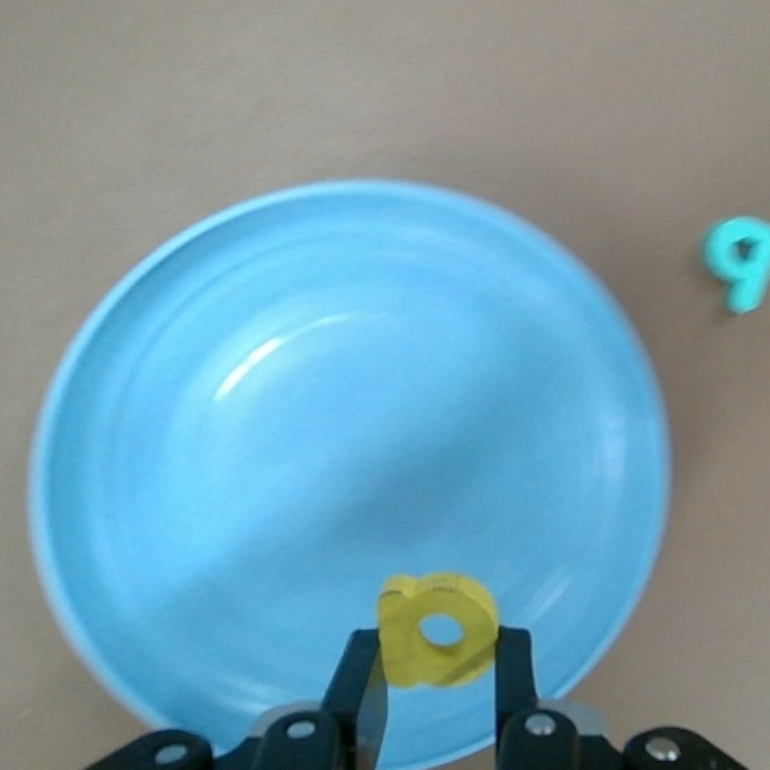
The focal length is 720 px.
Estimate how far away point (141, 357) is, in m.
0.214
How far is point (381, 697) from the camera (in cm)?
15.7
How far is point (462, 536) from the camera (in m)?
0.252
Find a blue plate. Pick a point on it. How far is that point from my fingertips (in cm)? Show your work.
Where the fingertips would meet: pixel (437, 672), depth ≈ 16.4 cm
Blue plate: pixel (355, 383), depth ≈ 23.6 cm
Ahead = object depth − fingertip depth = 23.6 − 16.4 = 7.2 cm
Right of the fingertips ≈ -3.1 cm
Down from the fingertips ≈ -6.8 cm
Distance = √(ahead² + right² + down²) = √(7.2² + (-3.1)² + (-6.8)²) = 10.4 cm
